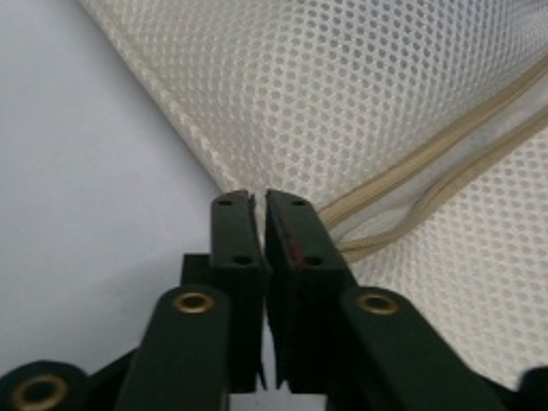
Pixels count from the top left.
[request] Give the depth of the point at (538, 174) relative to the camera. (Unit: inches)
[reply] 7.1 in
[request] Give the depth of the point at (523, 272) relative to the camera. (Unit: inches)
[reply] 5.8 in
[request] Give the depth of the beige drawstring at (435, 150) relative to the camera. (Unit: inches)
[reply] 6.7 in
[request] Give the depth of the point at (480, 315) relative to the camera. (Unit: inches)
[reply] 5.2 in
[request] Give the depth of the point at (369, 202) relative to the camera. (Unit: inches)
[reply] 5.8 in
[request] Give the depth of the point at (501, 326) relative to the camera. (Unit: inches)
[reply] 5.2 in
